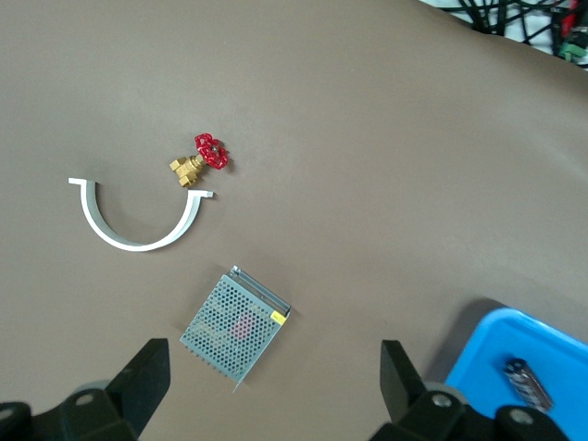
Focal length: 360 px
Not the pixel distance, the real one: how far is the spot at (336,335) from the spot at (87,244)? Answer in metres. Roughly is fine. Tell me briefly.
Best guess: 0.38 m.

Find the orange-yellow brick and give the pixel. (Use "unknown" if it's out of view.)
unknown

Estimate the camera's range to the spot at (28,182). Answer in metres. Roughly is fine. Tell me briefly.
About 0.52 m.

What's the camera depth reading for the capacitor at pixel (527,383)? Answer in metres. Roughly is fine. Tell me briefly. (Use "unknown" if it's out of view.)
Maybe 0.44 m.

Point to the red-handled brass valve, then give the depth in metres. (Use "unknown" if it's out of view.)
(204,161), 0.47 m

